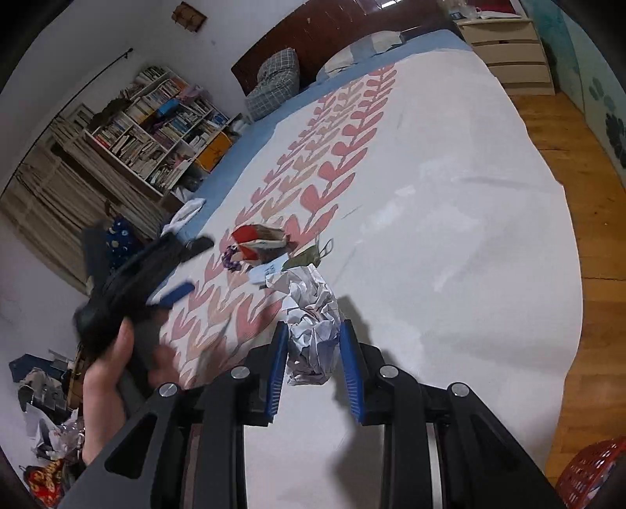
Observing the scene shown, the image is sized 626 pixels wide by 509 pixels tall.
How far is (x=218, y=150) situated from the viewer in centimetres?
201.1

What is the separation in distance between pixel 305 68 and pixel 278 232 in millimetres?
1779

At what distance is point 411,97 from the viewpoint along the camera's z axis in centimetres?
36.0

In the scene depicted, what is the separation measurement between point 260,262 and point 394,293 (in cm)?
20.2

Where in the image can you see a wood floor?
(579, 188)

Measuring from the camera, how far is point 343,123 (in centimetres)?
49.2

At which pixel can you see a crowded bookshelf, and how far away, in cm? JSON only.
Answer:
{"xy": [157, 125], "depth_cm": 173.9}

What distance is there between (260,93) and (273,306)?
178.0 cm

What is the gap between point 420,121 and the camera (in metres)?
0.295

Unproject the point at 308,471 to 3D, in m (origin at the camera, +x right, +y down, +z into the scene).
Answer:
(-0.004, 0.139, 0.122)

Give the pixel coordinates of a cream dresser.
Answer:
(509,55)

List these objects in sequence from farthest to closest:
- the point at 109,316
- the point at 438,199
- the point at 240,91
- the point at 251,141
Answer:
the point at 240,91 > the point at 251,141 > the point at 438,199 > the point at 109,316

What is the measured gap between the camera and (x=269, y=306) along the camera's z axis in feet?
0.900

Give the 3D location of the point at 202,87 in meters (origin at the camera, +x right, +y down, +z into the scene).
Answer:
(-1.247, -2.042, 1.931)

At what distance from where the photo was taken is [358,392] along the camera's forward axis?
0.243ft

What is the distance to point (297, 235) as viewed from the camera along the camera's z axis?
0.332 metres

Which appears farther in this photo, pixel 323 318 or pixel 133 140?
pixel 133 140

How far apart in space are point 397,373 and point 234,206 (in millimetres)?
649

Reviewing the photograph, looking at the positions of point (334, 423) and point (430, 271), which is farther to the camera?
point (430, 271)

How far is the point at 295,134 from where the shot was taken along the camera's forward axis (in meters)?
0.708
